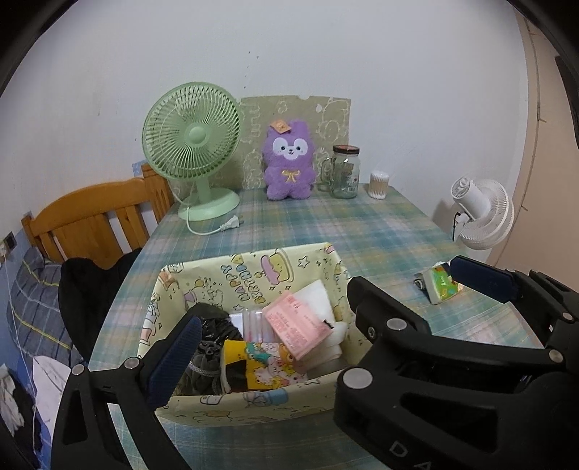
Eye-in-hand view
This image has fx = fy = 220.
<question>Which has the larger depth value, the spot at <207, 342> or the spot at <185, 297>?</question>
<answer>the spot at <185, 297></answer>
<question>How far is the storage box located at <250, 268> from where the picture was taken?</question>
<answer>9.5 in</answer>
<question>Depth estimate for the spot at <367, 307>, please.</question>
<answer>3.4 in</answer>
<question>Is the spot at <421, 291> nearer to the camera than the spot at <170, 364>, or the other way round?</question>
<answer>the spot at <170, 364></answer>
